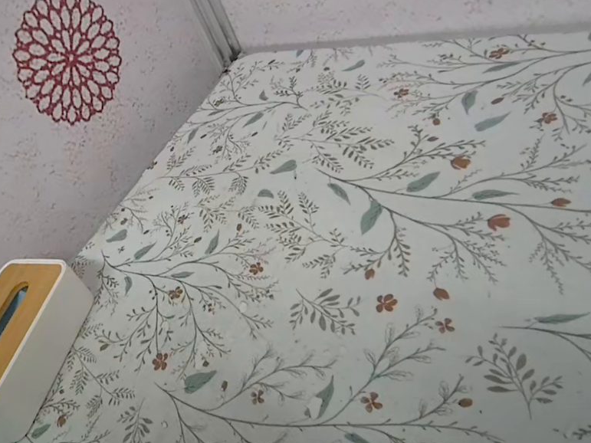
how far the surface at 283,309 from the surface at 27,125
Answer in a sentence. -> The distance of the surface at 283,309 from the surface at 27,125 is about 42.0 centimetres.
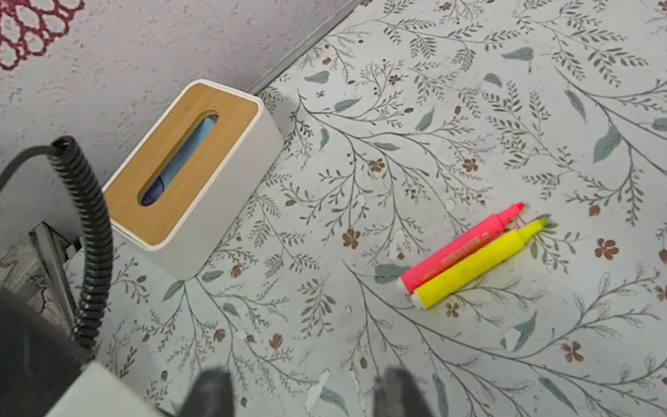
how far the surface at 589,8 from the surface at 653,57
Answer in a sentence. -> The distance of the surface at 589,8 from the surface at 653,57 is about 8.5 centimetres.
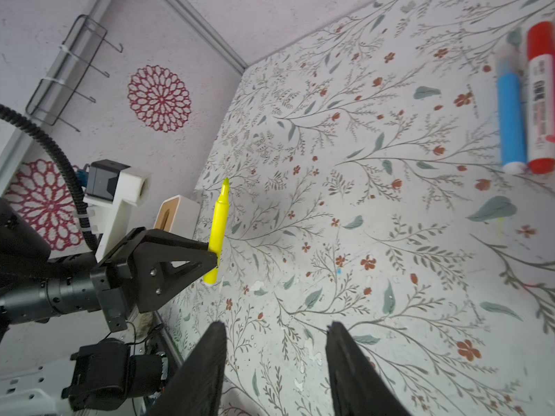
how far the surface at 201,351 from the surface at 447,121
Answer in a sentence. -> The distance of the surface at 201,351 from the surface at 447,121 is about 31.5 centimetres.
